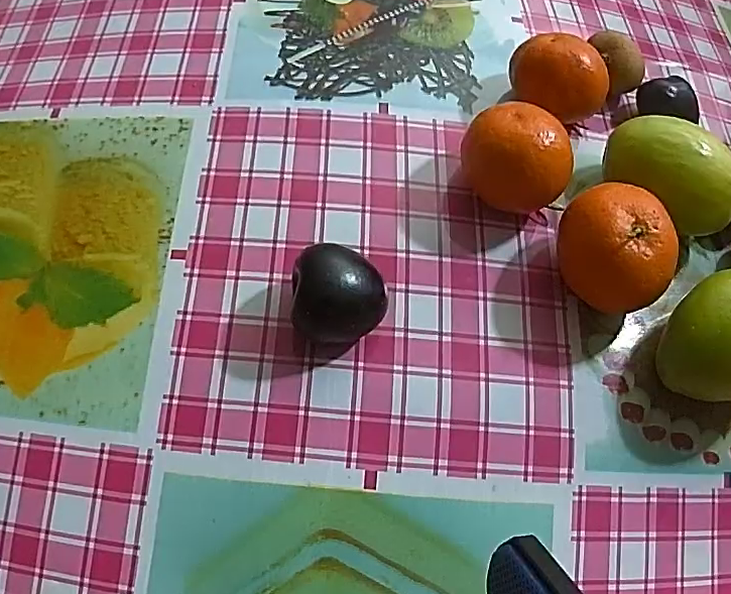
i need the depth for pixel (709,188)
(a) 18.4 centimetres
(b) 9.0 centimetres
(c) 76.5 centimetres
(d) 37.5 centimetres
(a) 18.4 centimetres
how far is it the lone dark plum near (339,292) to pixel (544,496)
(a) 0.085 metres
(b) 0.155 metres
(a) 0.085 metres
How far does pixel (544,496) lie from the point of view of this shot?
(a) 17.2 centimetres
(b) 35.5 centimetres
(a) 17.2 centimetres
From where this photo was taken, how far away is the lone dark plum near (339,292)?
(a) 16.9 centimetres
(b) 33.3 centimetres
(a) 16.9 centimetres
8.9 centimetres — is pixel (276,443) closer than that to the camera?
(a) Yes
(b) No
(b) No
